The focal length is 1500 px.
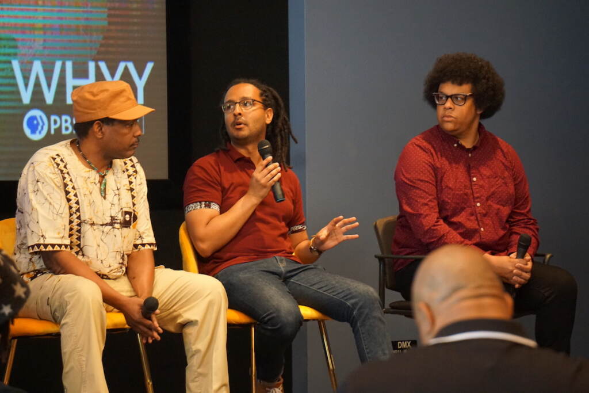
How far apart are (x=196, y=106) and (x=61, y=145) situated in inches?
84.2

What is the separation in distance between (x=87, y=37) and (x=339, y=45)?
4.58 feet

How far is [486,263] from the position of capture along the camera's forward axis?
2.68 m

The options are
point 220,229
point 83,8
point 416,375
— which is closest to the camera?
point 416,375

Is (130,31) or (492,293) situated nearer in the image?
(492,293)

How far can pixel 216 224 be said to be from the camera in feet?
21.6

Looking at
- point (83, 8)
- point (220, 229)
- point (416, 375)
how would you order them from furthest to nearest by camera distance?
point (83, 8)
point (220, 229)
point (416, 375)

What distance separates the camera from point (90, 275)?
5895mm

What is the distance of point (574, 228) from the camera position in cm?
884

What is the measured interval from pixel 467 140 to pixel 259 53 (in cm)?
173

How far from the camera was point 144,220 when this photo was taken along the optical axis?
21.5ft

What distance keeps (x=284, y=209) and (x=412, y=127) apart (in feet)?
5.27

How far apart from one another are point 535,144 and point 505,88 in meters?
0.37

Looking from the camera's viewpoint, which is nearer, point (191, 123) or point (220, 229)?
point (220, 229)

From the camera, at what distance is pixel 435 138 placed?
288 inches

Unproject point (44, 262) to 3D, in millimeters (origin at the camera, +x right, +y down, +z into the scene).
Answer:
(-989, 260, 5937)

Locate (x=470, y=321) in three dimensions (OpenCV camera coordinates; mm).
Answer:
(285, 202, 2430)

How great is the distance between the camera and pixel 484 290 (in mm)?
2506

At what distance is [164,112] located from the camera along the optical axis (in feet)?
26.9

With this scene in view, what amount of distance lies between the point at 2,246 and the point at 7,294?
7.48 feet

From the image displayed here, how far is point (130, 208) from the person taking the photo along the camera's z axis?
21.1 ft

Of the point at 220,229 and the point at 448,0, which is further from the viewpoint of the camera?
the point at 448,0

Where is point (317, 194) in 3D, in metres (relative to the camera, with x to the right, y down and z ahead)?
(0.13, -0.01, 8.22)
